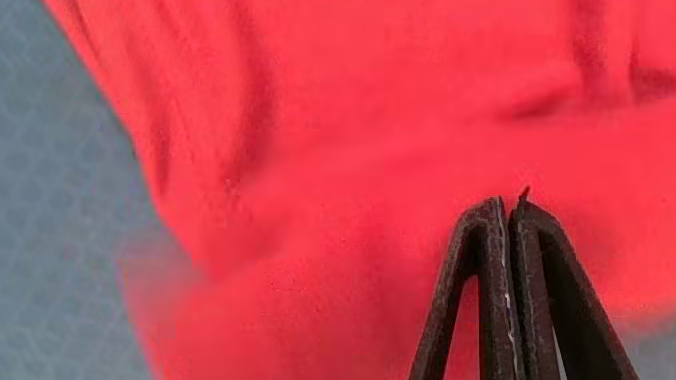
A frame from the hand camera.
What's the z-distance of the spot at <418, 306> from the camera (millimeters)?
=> Around 158 millimeters.
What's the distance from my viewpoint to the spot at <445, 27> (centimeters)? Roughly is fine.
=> Around 16 centimeters.
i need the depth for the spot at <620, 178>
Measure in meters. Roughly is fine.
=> Around 0.15 meters.
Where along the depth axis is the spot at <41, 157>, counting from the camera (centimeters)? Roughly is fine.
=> Around 19 centimeters.
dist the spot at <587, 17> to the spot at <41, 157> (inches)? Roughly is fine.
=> Around 6 inches.
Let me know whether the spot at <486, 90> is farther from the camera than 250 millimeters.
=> No.
